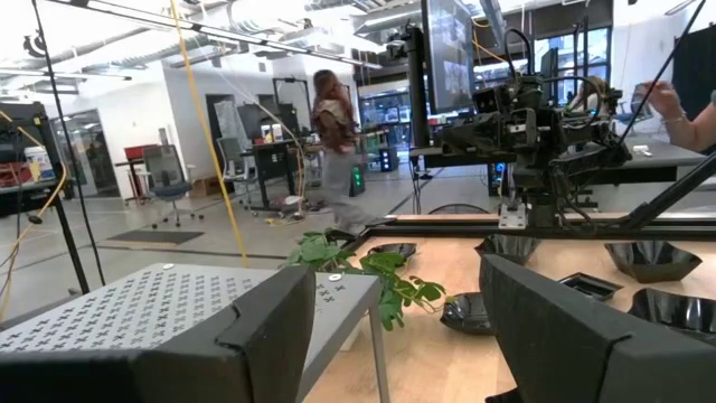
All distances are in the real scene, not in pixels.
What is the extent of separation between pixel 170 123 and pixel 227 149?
115.2 cm

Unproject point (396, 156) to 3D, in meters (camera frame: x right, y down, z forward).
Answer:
(0.492, -0.673, 5.011)

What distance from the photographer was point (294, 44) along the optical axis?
4818 mm

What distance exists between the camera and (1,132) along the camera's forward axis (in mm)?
2011

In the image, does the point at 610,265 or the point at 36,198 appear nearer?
the point at 610,265

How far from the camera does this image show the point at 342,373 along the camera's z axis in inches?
15.47

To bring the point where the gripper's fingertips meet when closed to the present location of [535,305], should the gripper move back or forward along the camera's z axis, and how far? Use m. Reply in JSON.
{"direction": "back", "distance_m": 0.032}

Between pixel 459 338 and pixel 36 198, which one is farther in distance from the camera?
pixel 36 198

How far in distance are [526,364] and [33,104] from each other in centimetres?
283.0

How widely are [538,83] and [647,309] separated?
39.4 centimetres

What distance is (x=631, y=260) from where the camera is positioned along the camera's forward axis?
52.8cm

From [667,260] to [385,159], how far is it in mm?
4586

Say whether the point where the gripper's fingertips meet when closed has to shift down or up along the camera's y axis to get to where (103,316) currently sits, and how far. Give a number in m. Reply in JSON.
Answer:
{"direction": "down", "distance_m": 0.058}

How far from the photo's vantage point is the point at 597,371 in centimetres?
6.0

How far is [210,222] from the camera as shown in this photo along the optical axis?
4.406m

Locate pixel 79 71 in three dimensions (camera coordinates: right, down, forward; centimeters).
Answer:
(-361.8, -172.3, 461.0)

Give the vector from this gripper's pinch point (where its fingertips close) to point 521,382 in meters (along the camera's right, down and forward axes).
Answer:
(0.028, 0.023, -0.025)

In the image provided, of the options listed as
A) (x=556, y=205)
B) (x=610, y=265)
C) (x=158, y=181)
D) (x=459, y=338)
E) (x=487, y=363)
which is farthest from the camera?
(x=158, y=181)

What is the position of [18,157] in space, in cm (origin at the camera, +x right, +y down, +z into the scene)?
(-194.5, -27.1, 203.5)

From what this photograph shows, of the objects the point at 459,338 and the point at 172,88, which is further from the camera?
the point at 172,88

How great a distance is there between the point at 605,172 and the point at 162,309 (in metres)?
1.191

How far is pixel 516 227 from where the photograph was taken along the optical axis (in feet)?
2.335

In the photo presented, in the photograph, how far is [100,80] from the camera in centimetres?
474.4

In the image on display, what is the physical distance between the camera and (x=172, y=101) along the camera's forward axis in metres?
4.850

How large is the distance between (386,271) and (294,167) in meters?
4.432

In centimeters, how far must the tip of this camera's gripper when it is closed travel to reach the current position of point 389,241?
69.2

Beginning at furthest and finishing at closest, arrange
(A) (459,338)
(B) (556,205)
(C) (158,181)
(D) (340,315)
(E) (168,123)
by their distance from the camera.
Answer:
(E) (168,123) → (C) (158,181) → (B) (556,205) → (A) (459,338) → (D) (340,315)
